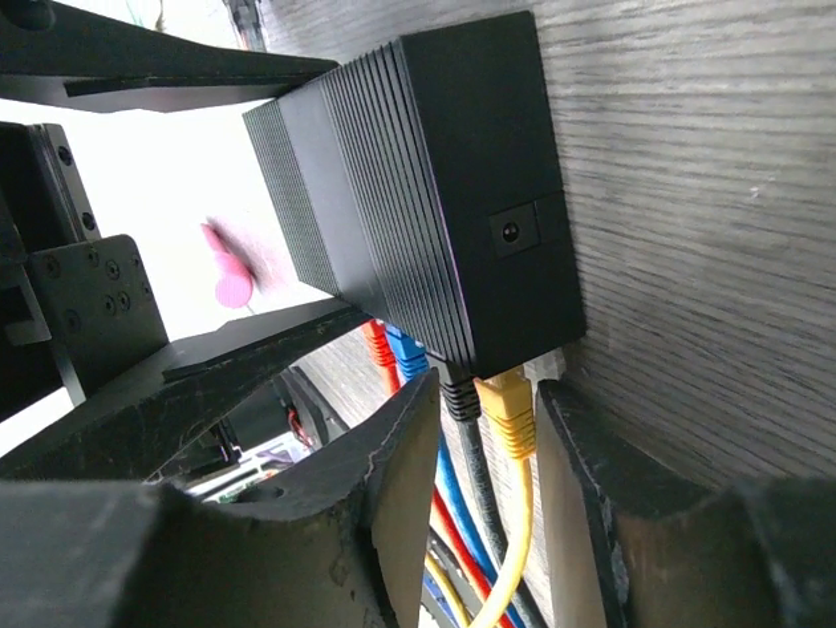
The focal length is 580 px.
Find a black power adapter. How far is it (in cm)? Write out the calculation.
Position in the image: (406, 149)
Edge pixels: (384, 45), (450, 360)
Apparent span = √((450 − 384)² + (360 − 45)²) = 322 px
Physical span ≈ 6.3 cm
Distance = focal length × physical span / apparent span = 580 × 6.3 / 322 = 11.3 cm
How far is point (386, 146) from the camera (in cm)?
11.4
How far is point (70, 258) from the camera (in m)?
0.154
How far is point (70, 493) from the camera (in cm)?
3.3
